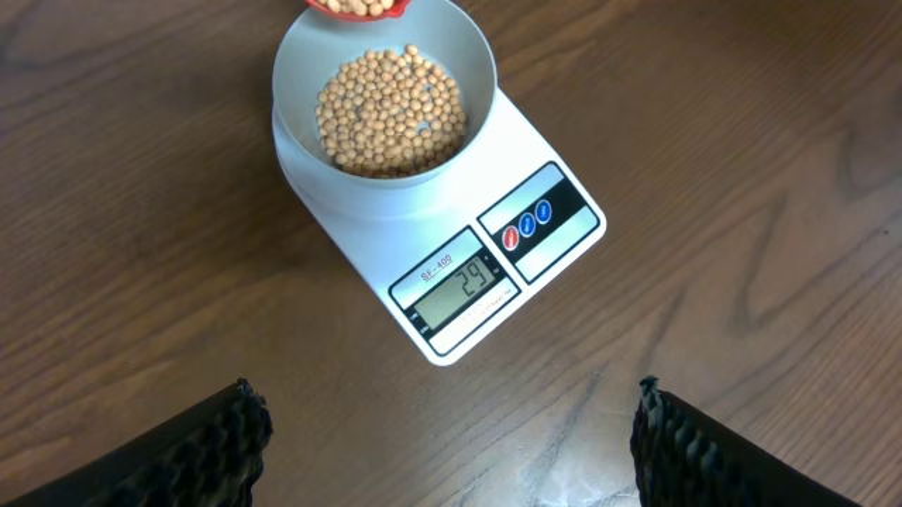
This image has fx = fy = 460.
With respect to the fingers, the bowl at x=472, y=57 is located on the right.
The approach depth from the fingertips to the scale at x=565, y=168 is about 23.4 cm.
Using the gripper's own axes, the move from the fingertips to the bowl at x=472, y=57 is 1.0 cm right, 5.8 cm up and 21.6 cm forward.
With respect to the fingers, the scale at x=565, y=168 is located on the right.
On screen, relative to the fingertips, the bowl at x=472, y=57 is higher.
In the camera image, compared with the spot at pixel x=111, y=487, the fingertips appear higher.
